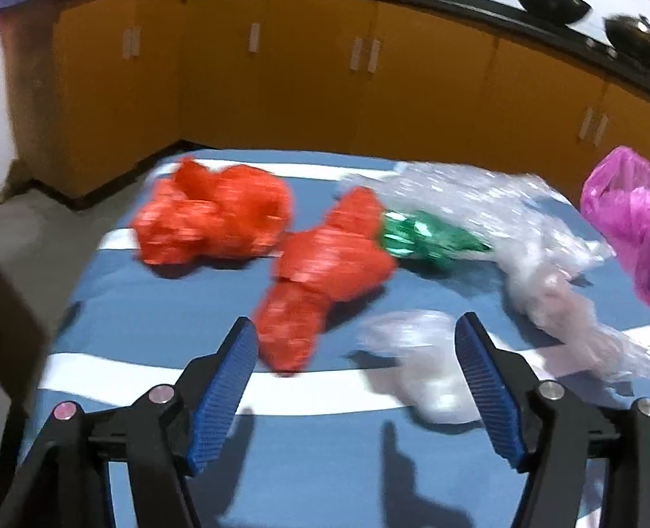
Operator: Is the shiny green foil wrapper seen at (426, 237) less than 40 centimetres from the camera? Yes or no?
Robot: yes
Operator: Need depth of the blue-and-white striped table seen at (300, 478) from the camera. Answer in cm. Don't use digits.
Robot: fifteen centimetres
Operator: Give me the range from the camera to the spot at (405, 187). Answer in cm. Don't use digits.
Robot: twenty-seven centimetres
Operator: Find the depth of the spot at (606, 227). Answer in cm. Don't use digits.
Robot: seventeen centimetres
Operator: Estimate the real-world distance between the shiny green foil wrapper seen at (426, 237) and the blue-and-white striped table seen at (300, 478). Answer in cm. Don't use digits.
Robot: nineteen centimetres
Operator: The spot at (358, 66) is less than 42 centimetres from camera, true? Yes or no?
Robot: no
Operator: distance camera the spot at (520, 459)
Answer in cm. Don't use digits.
Robot: six centimetres
